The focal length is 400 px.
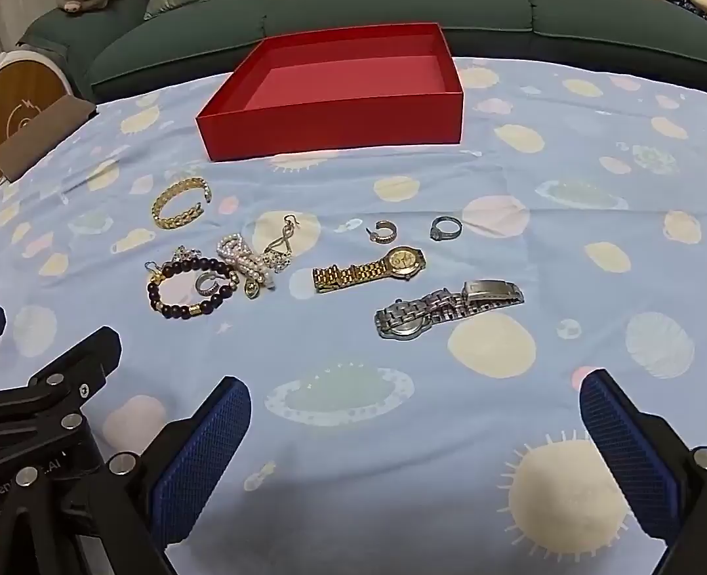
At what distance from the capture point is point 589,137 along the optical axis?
316 millimetres

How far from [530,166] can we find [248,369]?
0.261m

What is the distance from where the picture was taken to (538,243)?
24.5cm

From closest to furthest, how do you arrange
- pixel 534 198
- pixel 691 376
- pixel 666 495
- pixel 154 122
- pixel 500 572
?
1. pixel 666 495
2. pixel 500 572
3. pixel 691 376
4. pixel 534 198
5. pixel 154 122

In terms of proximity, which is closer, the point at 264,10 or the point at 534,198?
the point at 534,198

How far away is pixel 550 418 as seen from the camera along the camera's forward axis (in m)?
0.174

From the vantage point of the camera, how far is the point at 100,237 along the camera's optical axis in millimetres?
321

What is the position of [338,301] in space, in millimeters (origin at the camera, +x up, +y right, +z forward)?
(-8, -9, 242)

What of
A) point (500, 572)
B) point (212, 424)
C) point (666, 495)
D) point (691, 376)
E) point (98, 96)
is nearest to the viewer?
point (666, 495)

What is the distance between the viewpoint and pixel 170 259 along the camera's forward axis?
28.8 cm

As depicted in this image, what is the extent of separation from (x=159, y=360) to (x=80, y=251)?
17.3 cm

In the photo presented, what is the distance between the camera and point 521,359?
0.197 metres

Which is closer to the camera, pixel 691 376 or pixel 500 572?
pixel 500 572

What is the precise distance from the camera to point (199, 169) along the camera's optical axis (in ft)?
1.182

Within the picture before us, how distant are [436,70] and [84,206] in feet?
1.450

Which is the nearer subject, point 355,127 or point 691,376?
point 691,376

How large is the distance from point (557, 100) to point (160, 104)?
20.85 inches

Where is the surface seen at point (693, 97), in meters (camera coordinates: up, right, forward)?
(0.259, 0.462, 0.361)

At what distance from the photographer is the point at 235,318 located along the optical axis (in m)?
0.244

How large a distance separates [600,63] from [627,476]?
43.41 inches

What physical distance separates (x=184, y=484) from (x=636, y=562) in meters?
0.185

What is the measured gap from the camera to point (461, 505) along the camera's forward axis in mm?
157

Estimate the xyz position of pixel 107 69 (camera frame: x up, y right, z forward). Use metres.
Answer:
(0.688, -0.859, 1.023)
